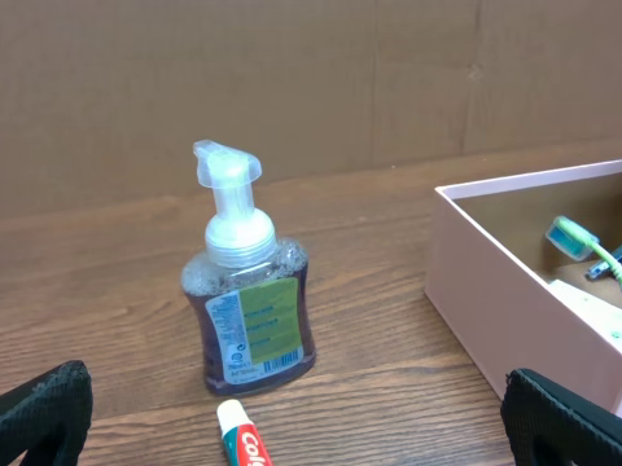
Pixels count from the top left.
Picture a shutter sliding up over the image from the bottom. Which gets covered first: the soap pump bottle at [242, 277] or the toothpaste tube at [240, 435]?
the toothpaste tube
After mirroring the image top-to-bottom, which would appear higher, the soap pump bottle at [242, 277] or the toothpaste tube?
the toothpaste tube
